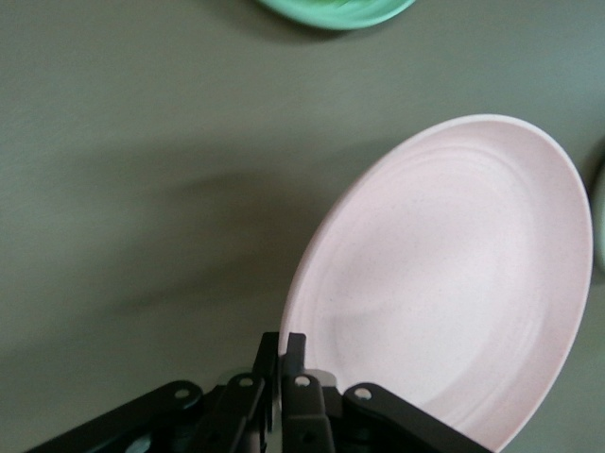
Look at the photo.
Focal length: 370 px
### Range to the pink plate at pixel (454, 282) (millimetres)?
Maybe 209 mm.

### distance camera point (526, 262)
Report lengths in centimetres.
21.7 cm from the camera.

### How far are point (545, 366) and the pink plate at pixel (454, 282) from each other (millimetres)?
Somewhere around 81 mm.

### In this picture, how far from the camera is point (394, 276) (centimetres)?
Close to 19.4 cm.

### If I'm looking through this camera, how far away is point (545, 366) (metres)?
Estimated at 0.220 m.

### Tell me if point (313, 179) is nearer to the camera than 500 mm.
yes

